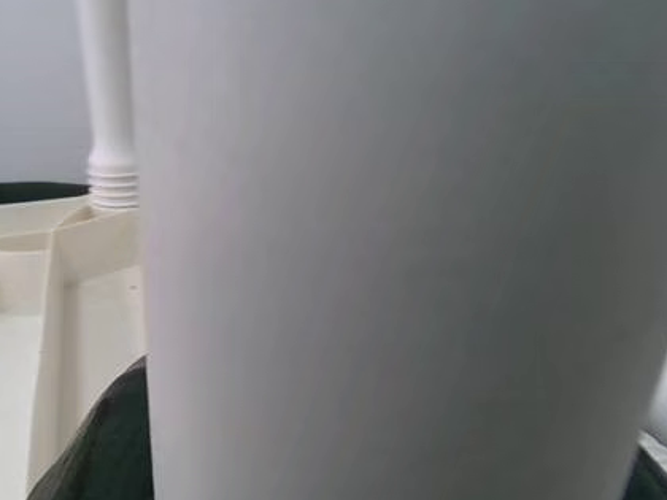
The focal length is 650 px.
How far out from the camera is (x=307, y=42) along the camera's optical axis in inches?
1.69

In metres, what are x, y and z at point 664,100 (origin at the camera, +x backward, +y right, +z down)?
(-0.047, 0.022, -0.010)

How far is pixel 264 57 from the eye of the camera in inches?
1.73

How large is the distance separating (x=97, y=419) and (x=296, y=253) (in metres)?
0.033

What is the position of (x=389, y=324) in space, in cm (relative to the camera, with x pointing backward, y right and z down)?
(-4.8, 0.4, 0.6)

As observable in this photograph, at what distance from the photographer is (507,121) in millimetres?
44

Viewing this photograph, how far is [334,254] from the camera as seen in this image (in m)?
0.046

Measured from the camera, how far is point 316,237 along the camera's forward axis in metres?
0.046

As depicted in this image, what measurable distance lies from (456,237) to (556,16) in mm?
15

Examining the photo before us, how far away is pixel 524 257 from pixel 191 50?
28mm

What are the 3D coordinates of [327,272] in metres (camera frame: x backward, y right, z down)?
(-0.047, 0.000, 0.002)

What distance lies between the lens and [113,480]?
58 millimetres

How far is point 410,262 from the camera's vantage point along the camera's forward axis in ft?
0.152

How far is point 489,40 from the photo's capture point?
0.043 meters

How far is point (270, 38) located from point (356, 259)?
1.6 cm

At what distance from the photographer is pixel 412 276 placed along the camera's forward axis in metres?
0.047
